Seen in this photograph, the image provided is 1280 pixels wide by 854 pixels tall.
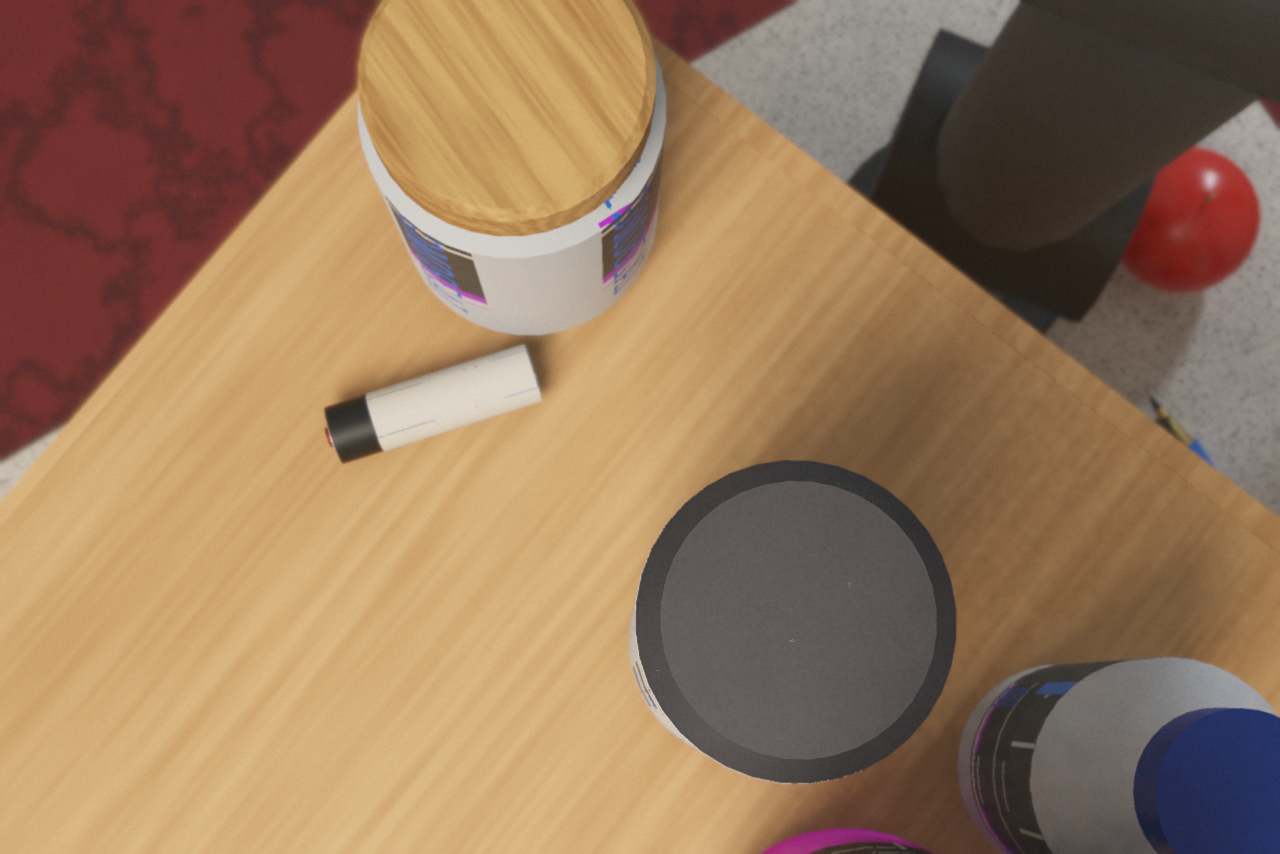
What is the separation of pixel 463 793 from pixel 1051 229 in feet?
1.171

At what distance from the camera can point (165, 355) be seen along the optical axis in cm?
42.5

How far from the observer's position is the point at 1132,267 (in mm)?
865

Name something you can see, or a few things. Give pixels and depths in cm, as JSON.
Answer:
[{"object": "can", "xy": [793, 622], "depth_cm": 28.4}, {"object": "jar", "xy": [516, 151], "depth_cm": 32.9}]

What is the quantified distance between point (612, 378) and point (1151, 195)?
0.499 m

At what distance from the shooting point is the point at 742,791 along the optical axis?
411 millimetres

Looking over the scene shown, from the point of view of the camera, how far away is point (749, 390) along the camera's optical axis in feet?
1.397

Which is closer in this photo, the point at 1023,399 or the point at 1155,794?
the point at 1155,794

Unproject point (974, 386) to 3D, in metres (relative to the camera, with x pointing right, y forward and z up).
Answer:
(0.081, 0.427, 0.010)

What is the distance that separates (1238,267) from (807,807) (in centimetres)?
53.9

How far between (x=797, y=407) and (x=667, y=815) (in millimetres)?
102

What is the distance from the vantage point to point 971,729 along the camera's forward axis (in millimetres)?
406

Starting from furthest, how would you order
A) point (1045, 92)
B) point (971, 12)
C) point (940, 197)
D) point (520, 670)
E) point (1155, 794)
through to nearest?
point (971, 12), point (940, 197), point (1045, 92), point (520, 670), point (1155, 794)

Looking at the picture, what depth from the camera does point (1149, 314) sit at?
89.7 centimetres

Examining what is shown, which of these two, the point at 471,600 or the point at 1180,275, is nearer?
the point at 471,600

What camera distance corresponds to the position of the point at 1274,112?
176.0 cm

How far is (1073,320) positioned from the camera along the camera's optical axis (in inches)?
29.22

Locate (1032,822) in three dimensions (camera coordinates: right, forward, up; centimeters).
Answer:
(7.7, 34.3, -7.8)
